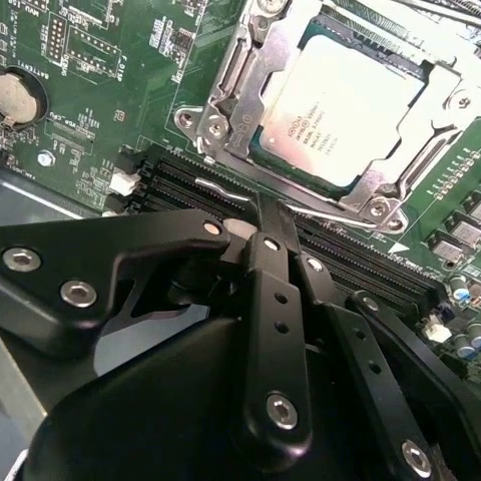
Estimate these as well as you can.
[request] Looking at this photo, what's the depth of the green motherboard?
[reply] 14.9 centimeters
[request] Looking at this photo, what's the depth of the cpu?
[reply] 13.4 centimeters
[request] Would a ruler show the cpu as wider than 2 centimeters? True or false?
[reply] True
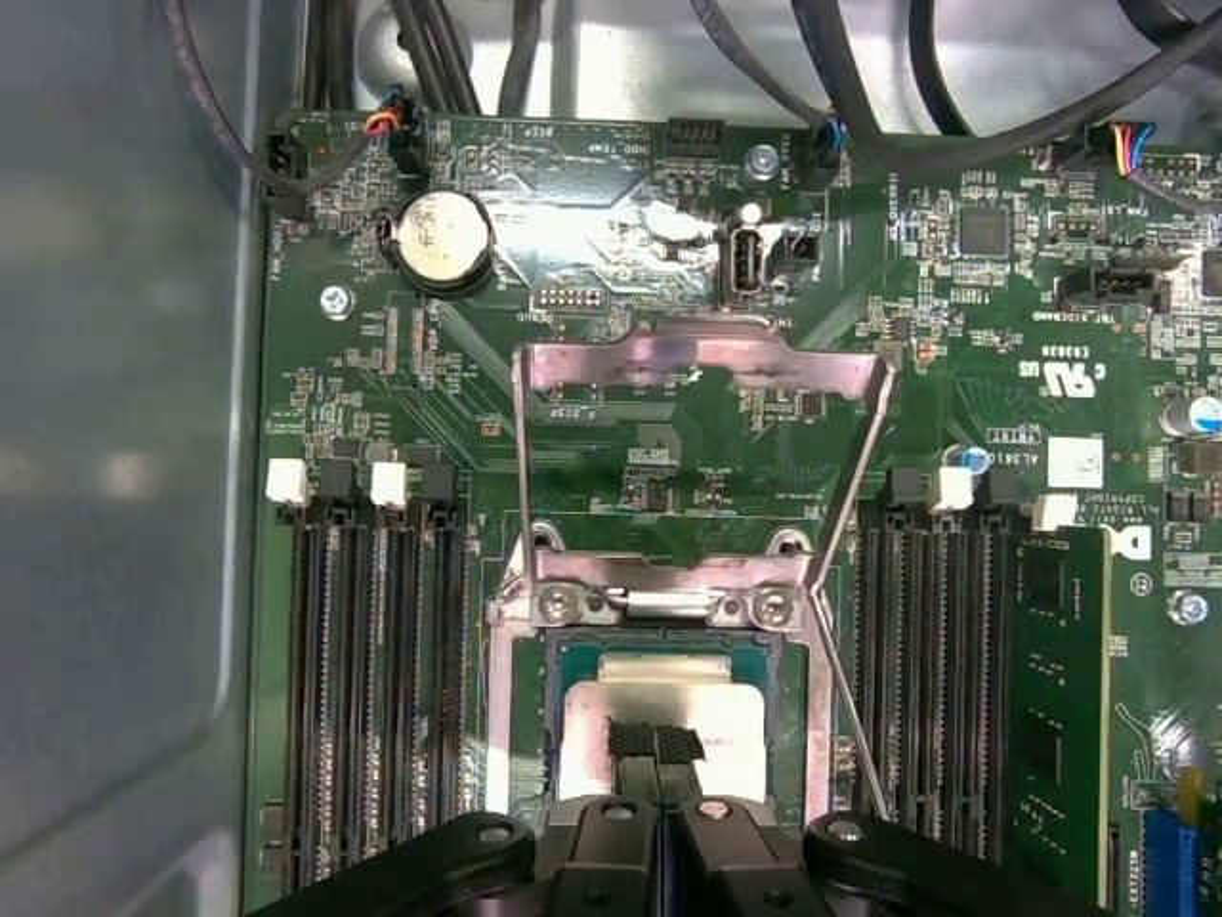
[request] Looking at this photo, what's the depth of the green memory stick?
[reply] 14.9 centimeters
[request] Looking at this photo, what's the depth of the green board?
[reply] 17.2 centimeters
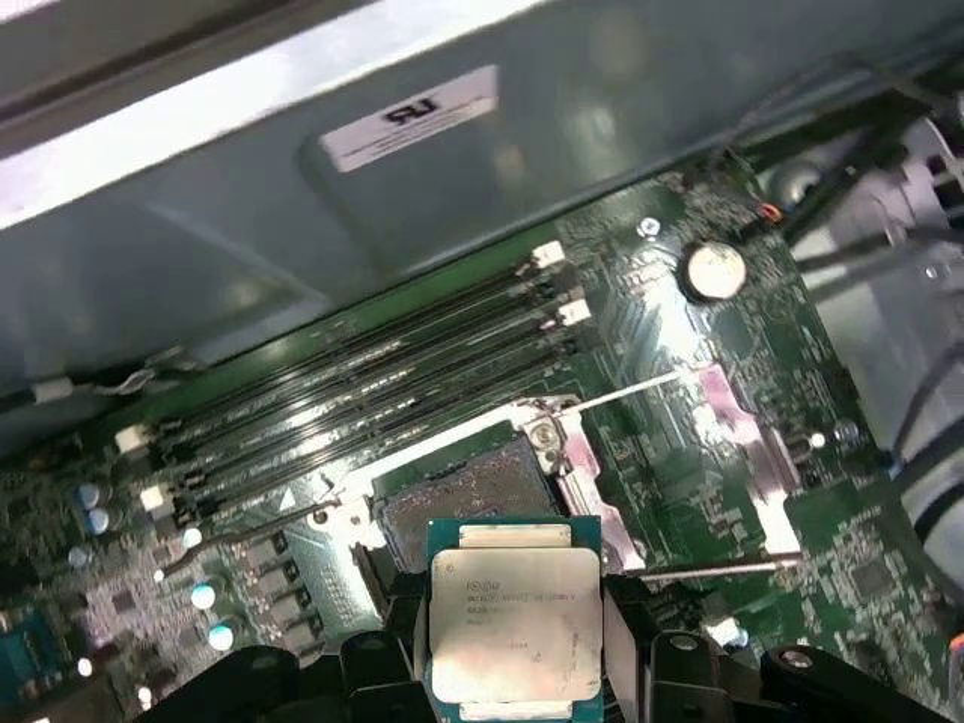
[request] Looking at this photo, what's the depth of the thin metal retention lever?
[reply] 21.1 centimeters
[request] Looking at this photo, what's the depth of the round coin battery?
[reply] 20.7 centimeters
